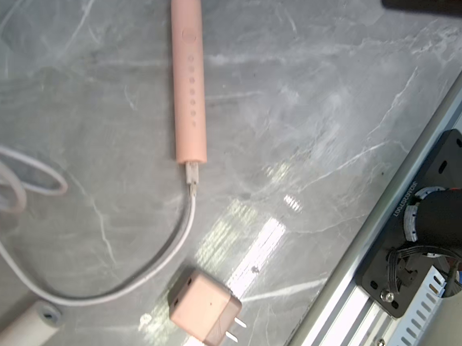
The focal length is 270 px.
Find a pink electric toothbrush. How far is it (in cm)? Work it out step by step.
Pixel: (184, 3)
Edge pixels: (173, 77), (203, 76)
Size in the image = sqrt((203 - 173)**2 + (77 - 76)**2) = 30 px
Physical size ~ 2.2 cm
Distance = focal length * physical size / size in the image = 270 * 2.2 / 30 = 19.8 cm
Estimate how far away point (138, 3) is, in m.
0.21
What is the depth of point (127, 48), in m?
0.21
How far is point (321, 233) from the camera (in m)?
0.27
